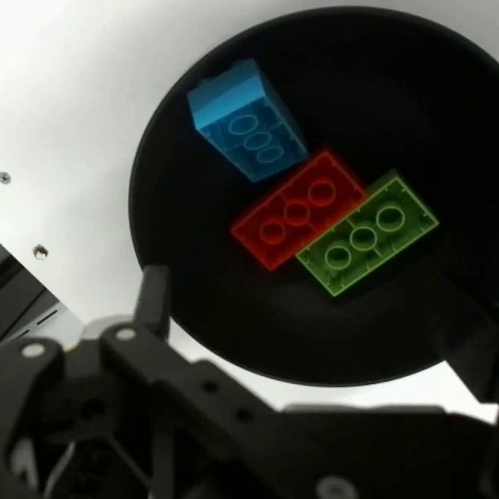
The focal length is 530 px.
Figure out the length of the green brick at <388, 223>.
A: 0.029 metres
B: 0.063 metres
B
For my lab report, what is the width of the green brick at <388, 223>?
A: 0.017 metres
B: 0.029 metres
C: 0.009 metres
B
depth from camera for the black bowl at <397, 94>
A: 0.078 metres
B: 0.423 metres
C: 0.137 metres
D: 0.241 metres
D
I need the actual distance from the black bowl at <397, 94> to the green brick at <388, 223>, not the on-screen one.
A: 0.024 metres
B: 0.015 metres
C: 0.038 metres
D: 0.060 metres
D
